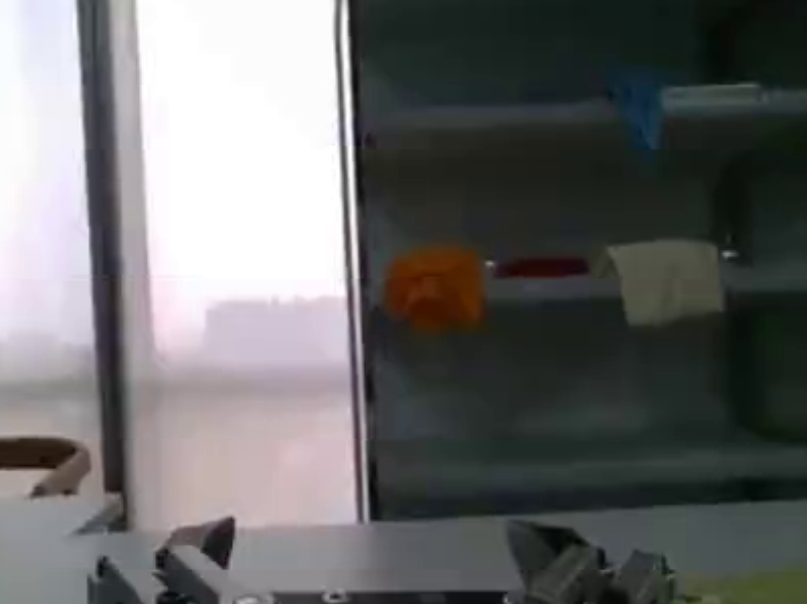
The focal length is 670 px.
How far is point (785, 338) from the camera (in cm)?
143.0
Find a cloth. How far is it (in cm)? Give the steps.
Pixel: (668, 269)
Edges: (622, 288), (718, 272)
Size in the image = sqrt((718 - 622)^2 + (288 - 272)^2) = 97 px
Physical size ≈ 18.7 cm
Depth = focal length * physical size / size in the image = 670 * 18.7 / 97 = 129.2 cm
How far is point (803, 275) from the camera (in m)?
1.291
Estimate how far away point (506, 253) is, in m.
1.645
